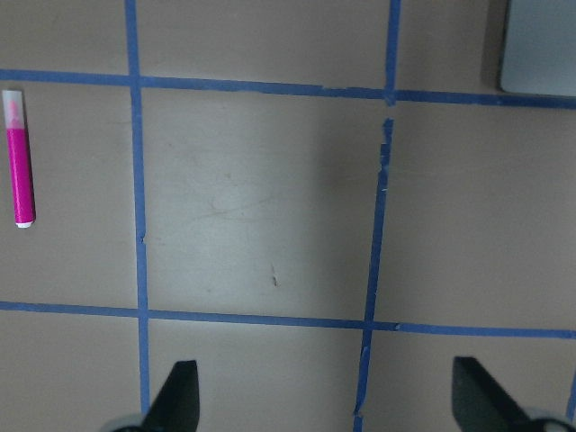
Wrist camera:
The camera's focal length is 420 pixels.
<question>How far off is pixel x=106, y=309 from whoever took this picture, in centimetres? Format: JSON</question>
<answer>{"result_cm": 45.0}</answer>
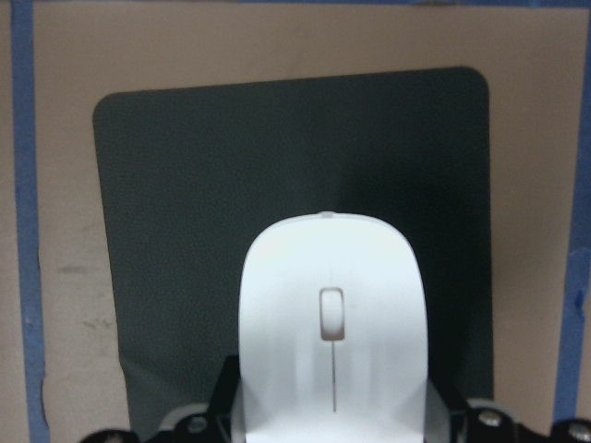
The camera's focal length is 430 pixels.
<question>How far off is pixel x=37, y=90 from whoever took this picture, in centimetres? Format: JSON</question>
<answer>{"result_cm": 18.2}</answer>
